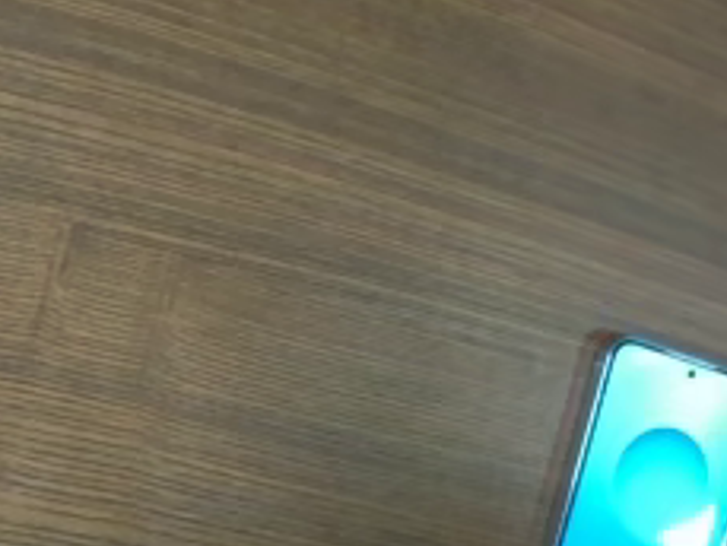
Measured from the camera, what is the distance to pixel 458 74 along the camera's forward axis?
366 mm

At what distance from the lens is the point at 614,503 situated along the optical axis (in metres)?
0.39

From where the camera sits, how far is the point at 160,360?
1.041 feet

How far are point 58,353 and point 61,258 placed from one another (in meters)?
0.03

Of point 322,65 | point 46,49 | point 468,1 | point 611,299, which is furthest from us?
point 611,299

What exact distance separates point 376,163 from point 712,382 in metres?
0.15

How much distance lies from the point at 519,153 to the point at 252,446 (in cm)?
13.8

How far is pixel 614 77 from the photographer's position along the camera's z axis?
39.4cm

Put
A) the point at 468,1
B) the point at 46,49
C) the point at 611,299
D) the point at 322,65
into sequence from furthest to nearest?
the point at 611,299, the point at 468,1, the point at 322,65, the point at 46,49

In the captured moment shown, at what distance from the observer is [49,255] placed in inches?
11.87

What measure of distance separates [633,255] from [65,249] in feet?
0.68

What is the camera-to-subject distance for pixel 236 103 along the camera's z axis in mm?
330

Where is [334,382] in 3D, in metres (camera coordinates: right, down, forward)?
(-0.011, 0.036, 0.345)

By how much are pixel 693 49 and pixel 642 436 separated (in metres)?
0.14

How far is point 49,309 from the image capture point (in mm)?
301

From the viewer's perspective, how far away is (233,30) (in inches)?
12.96

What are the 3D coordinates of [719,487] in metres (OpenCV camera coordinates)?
(0.126, 0.079, 0.407)

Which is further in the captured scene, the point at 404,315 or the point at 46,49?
the point at 404,315

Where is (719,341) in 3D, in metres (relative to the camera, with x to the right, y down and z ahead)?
(0.127, 0.026, 0.416)

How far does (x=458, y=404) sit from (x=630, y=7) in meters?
0.15

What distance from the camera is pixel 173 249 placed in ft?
1.05

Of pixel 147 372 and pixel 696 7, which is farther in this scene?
pixel 696 7

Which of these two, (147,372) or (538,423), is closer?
(147,372)
